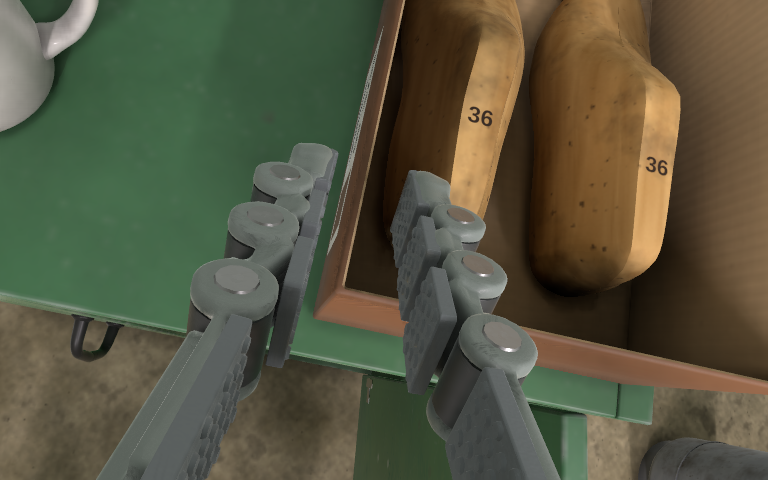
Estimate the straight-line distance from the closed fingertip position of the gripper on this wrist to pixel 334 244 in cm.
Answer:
9.1

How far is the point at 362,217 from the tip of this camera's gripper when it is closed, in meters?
0.151

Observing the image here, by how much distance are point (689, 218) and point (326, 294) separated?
0.687ft

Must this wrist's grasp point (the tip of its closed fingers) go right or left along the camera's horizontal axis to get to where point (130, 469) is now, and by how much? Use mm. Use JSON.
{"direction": "left", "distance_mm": 24}

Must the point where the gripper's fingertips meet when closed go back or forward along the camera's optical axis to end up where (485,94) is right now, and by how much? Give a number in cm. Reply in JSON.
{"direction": "forward", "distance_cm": 9.0}

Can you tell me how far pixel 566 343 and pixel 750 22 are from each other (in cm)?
21.9

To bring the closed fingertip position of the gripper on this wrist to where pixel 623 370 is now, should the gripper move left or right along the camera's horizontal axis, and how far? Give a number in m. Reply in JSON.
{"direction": "right", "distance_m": 0.114}

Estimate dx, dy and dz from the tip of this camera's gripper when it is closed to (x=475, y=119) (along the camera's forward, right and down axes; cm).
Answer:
(8.7, 4.7, -4.9)

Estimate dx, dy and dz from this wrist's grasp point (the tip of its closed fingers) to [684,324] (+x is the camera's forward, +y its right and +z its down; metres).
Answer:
(0.125, 0.163, 0.050)

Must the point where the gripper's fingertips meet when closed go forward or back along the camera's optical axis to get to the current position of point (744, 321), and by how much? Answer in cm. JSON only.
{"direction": "forward", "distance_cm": 9.0}

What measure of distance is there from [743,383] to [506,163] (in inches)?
6.84

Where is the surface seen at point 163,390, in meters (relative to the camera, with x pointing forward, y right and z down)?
(0.076, -0.032, 0.022)

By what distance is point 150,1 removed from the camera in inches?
12.12

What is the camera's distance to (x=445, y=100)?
25.2 centimetres

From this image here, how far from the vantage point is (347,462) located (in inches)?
44.15

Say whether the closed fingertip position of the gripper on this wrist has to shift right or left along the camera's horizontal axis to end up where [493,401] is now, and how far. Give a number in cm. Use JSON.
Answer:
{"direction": "right", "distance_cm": 2.4}

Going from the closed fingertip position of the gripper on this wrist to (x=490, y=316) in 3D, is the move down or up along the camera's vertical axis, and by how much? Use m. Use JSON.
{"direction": "down", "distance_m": 0.021}

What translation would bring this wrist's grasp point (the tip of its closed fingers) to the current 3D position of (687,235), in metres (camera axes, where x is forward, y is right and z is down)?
(0.138, 0.172, 0.003)

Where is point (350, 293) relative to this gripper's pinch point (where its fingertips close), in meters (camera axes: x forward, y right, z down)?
(0.027, -0.006, 0.024)

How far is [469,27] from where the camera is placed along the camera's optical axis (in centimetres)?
25.5
